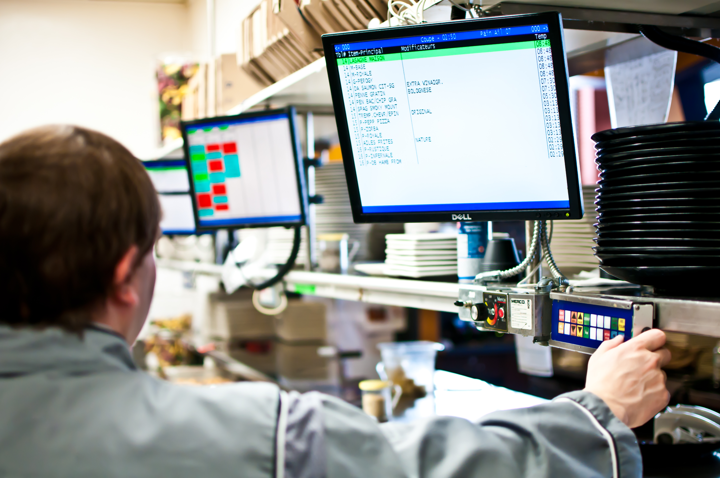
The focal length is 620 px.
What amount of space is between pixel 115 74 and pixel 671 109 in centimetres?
454

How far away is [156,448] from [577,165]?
831mm

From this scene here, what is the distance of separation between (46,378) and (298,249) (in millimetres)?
1502

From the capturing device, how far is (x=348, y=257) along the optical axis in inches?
95.7

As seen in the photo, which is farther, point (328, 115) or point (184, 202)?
point (184, 202)

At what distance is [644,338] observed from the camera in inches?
35.6

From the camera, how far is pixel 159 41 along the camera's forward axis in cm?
568

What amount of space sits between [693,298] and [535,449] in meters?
0.34

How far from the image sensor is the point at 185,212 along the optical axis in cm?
323

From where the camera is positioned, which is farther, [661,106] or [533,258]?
[661,106]

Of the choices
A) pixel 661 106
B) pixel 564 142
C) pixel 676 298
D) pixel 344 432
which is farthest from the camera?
pixel 661 106

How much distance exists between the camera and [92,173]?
76 centimetres

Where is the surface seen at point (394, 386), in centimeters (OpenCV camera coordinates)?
(13, 54, 227)

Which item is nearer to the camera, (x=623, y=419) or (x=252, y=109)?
(x=623, y=419)

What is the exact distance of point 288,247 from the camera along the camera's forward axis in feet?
7.91

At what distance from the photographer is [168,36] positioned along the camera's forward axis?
5.69 metres

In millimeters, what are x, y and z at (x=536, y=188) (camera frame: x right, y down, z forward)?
(338, -96, 1176)

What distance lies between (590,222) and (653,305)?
0.57 meters

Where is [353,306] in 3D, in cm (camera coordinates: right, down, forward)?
(-3, 32, 294)

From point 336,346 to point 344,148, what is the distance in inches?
62.5

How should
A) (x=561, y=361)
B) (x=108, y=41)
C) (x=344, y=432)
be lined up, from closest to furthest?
(x=344, y=432), (x=561, y=361), (x=108, y=41)

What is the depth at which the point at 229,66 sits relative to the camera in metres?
3.03

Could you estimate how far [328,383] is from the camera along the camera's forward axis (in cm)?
279
